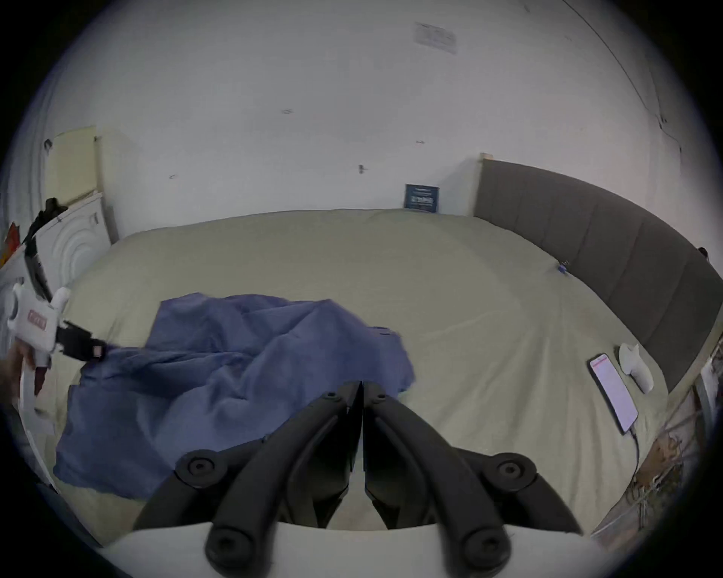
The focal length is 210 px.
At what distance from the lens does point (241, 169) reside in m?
0.777

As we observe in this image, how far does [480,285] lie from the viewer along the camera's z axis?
1.272 ft

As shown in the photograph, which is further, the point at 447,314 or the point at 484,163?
the point at 484,163

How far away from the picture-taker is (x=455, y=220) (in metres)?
0.786

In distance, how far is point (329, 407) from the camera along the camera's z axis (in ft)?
0.258

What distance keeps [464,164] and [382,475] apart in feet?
3.946

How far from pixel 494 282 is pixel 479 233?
0.349m

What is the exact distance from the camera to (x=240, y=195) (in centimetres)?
84.2

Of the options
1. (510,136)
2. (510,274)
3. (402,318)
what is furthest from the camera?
(510,136)

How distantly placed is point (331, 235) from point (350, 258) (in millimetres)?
163

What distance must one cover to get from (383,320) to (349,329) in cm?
10.3

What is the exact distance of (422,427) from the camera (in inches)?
2.51

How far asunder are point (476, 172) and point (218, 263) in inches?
45.70

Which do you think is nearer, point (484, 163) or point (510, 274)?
point (510, 274)

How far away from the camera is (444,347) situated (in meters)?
0.264

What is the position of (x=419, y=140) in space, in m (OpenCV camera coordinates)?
(0.266, -0.691, 0.815)

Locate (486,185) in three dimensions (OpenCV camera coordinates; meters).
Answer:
(0.577, -0.481, 0.804)

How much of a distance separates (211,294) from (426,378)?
0.381 metres

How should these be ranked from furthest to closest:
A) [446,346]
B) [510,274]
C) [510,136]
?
[510,136], [510,274], [446,346]

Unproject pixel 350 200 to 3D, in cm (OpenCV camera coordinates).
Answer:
(-5.2, -41.5, 94.5)

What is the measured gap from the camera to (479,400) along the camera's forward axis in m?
0.199

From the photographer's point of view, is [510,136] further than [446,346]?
Yes

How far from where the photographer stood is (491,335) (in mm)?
279
